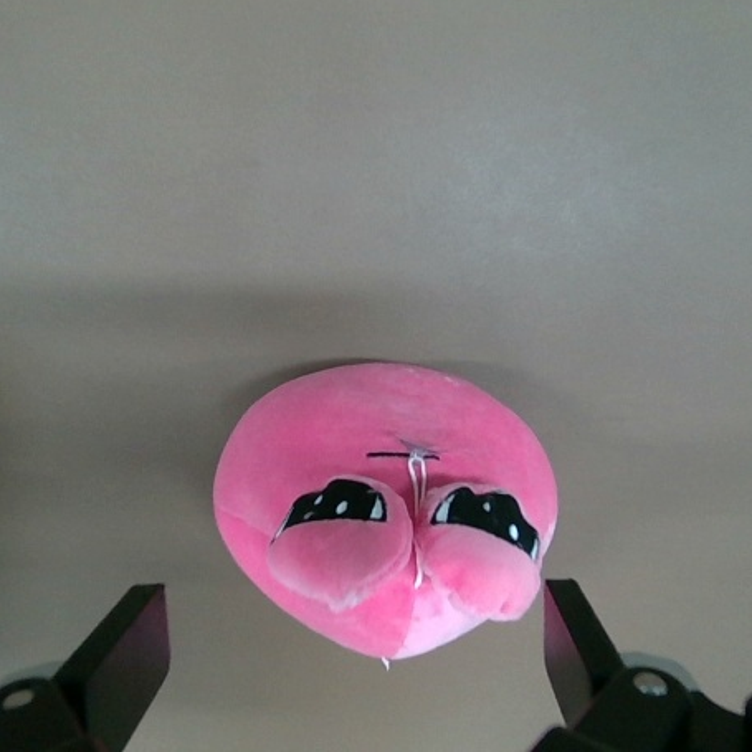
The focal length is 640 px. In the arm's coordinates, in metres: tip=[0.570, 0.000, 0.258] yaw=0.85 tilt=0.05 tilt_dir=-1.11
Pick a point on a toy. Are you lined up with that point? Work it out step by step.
Toy: pixel (385, 496)
Going straight down, the gripper lands at: (379, 435)
Gap right in the picture ≈ 0.005 m
Gap up in the picture ≈ -0.013 m
Picture right, in the arm's axes = (cos(yaw), sin(yaw)) = (cos(0.85), sin(0.85)) = (0.660, 0.751)
Picture up, in the arm's axes = (-sin(yaw), cos(yaw)) = (-0.751, 0.660)
Move = gap right · picture right + gap up · picture up = 0.005 · (0.660, 0.751) + (-0.013) · (-0.751, 0.660) = (0.013, -0.005) m
New position = tip + move = (0.570, 0.000) + (0.013, -0.005) = (0.583, -0.005) m
Distance to move = √(0.013² + (-0.005)²) = 0.014 m
Lined up (within 0.02 m)? 0.014 < 0.02, so yes
